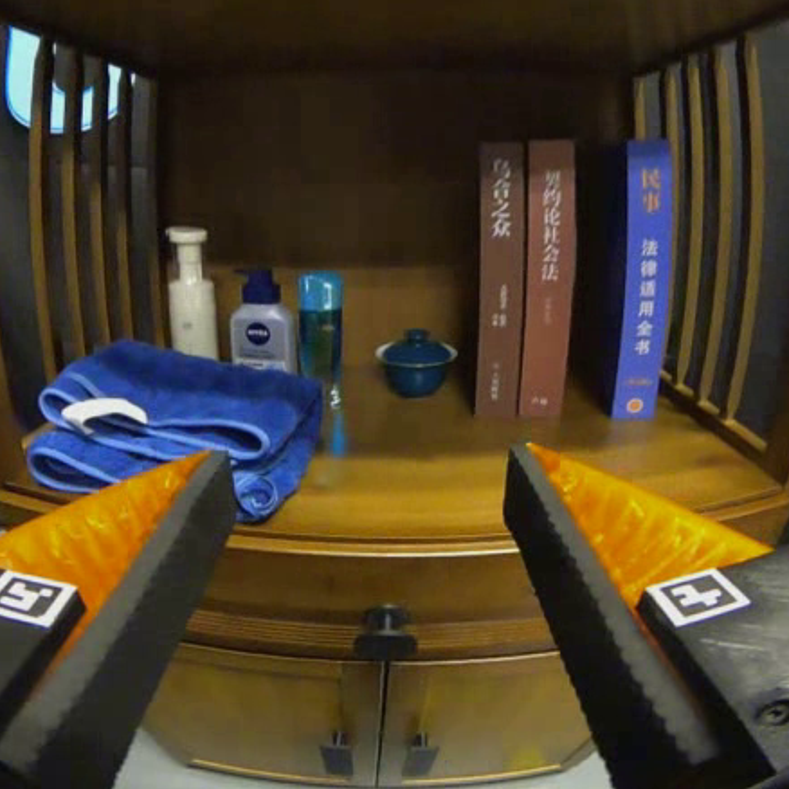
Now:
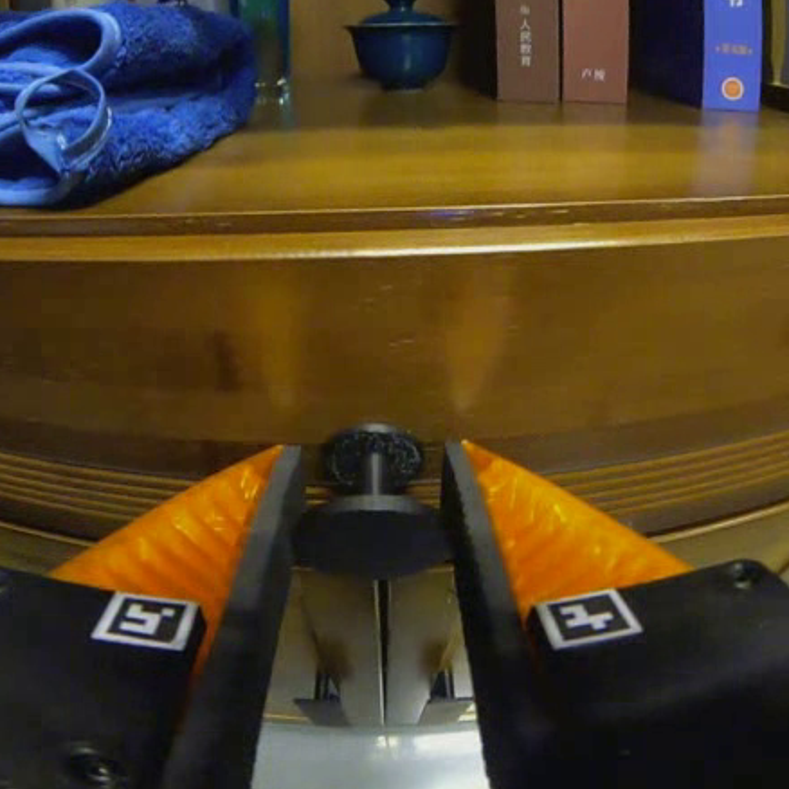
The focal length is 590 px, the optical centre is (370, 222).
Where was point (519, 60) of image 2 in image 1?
[490, 395]
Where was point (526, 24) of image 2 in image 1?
[497, 372]
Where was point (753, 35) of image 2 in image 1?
[652, 371]
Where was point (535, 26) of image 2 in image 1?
[503, 373]
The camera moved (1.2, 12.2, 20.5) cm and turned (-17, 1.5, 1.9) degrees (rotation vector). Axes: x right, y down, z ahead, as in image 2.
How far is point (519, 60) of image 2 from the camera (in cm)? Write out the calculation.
Same point in image 1: (490, 395)
Lens distortion: too large to triangulate
Depth by eye ≈ 31.1 cm
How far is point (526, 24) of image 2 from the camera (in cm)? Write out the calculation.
Same point in image 1: (497, 372)
Lens distortion: too large to triangulate
Depth by eye ≈ 30.2 cm
